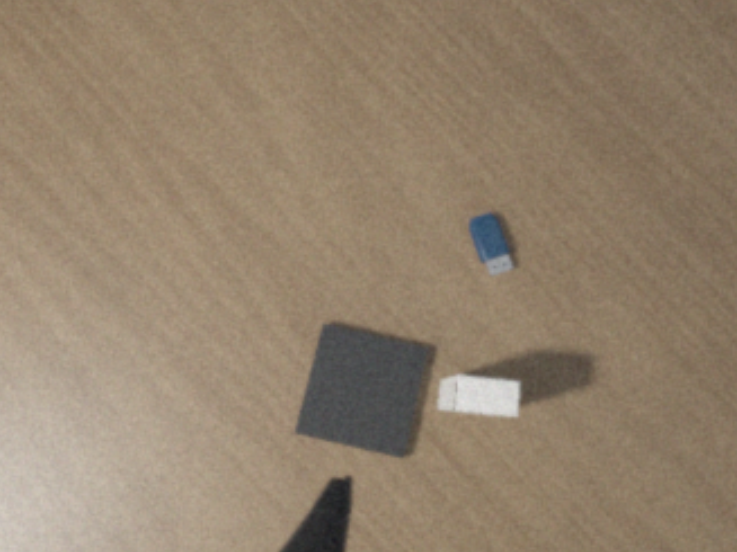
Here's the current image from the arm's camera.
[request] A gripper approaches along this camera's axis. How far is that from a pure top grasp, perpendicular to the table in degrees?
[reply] 10
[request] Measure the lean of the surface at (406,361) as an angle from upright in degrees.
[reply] 90
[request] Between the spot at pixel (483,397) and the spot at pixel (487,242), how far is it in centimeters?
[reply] 11
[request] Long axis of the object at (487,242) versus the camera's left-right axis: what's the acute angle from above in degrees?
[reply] 71
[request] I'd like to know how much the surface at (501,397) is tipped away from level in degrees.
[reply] 0
